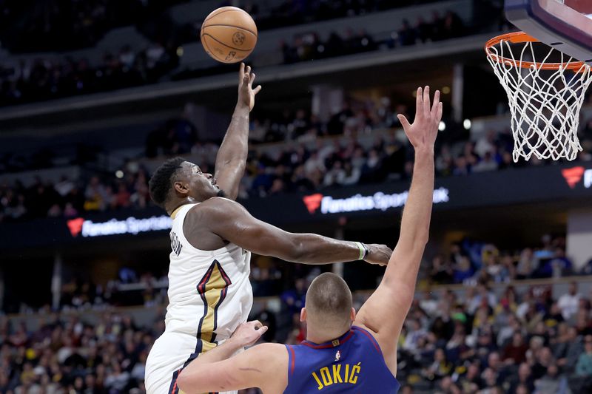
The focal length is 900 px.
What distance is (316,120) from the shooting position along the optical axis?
20.0 metres

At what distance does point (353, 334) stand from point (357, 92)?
61.2ft

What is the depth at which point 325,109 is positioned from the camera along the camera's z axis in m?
21.3

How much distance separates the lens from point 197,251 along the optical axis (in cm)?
449

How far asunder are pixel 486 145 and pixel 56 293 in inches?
467

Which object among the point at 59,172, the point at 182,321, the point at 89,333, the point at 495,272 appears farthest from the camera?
the point at 59,172

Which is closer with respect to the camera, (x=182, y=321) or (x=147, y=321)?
(x=182, y=321)

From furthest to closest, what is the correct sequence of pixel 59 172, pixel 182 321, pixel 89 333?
pixel 59 172, pixel 89 333, pixel 182 321

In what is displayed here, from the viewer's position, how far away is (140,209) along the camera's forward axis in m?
19.5

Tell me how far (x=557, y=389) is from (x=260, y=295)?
24.0 ft

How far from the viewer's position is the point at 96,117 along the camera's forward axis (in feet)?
79.6

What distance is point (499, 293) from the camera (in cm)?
1470

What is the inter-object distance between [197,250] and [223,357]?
1.13 meters

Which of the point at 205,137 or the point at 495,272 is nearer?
the point at 495,272

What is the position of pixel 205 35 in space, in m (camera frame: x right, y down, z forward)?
(-0.65, -1.15, 6.41)

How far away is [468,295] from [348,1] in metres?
9.49

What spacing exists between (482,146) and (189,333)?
12939mm

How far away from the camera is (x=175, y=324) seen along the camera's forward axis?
445cm

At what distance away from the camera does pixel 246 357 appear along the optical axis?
319 cm

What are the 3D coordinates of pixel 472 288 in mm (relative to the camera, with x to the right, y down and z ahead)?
(2817, 1465, 14352)

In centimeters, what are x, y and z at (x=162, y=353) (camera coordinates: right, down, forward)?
(-65, 77, 439)

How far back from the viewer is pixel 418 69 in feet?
65.5
